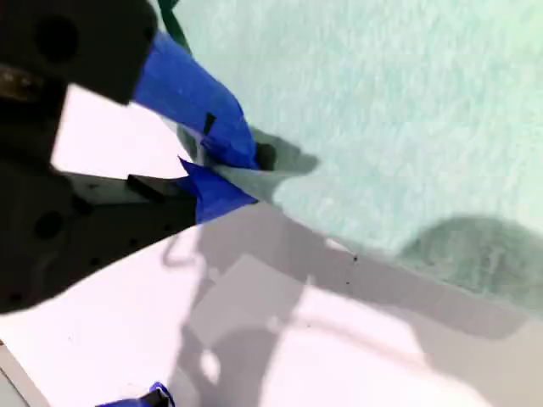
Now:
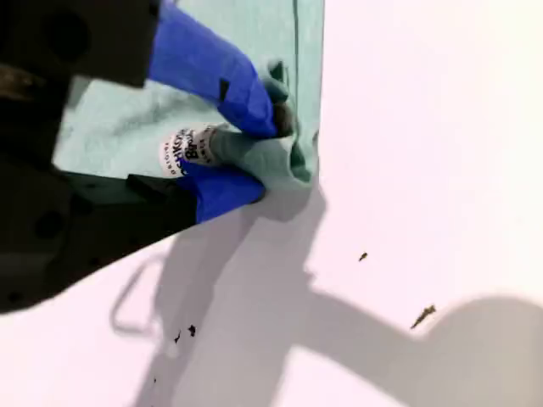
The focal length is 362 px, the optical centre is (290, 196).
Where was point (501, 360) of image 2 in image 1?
out of view
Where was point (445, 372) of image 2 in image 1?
out of view
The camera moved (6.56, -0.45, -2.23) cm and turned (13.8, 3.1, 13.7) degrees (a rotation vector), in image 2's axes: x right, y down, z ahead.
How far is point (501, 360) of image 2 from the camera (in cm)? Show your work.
Match in image 1: out of view, so can't triangulate
Depth by eye ≈ 7.9 cm
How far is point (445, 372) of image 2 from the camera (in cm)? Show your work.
Match in image 1: out of view, so can't triangulate
Depth by eye ≈ 8.4 cm
